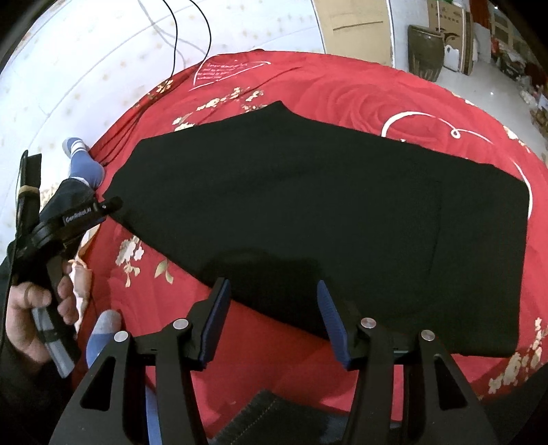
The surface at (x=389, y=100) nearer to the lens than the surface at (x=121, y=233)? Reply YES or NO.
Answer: YES
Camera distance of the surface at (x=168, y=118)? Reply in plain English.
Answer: Somewhere near 37.3 centimetres.
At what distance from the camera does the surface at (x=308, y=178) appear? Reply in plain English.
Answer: I'd say 18.8 centimetres.
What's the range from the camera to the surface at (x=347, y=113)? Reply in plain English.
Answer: Approximately 22.3 centimetres.
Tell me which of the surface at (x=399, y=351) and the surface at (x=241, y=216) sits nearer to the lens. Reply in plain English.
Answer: It's the surface at (x=399, y=351).
